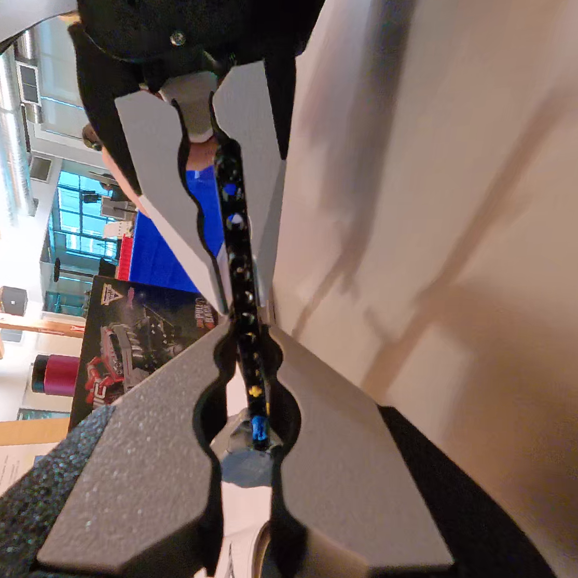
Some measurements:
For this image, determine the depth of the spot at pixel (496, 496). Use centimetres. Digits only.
11.5
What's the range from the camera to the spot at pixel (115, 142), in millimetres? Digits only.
190
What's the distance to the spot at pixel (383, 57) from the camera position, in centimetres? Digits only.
23.8
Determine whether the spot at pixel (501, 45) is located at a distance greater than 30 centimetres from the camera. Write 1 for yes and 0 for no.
0
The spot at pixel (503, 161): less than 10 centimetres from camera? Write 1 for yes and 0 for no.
0
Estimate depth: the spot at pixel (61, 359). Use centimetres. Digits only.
56.3
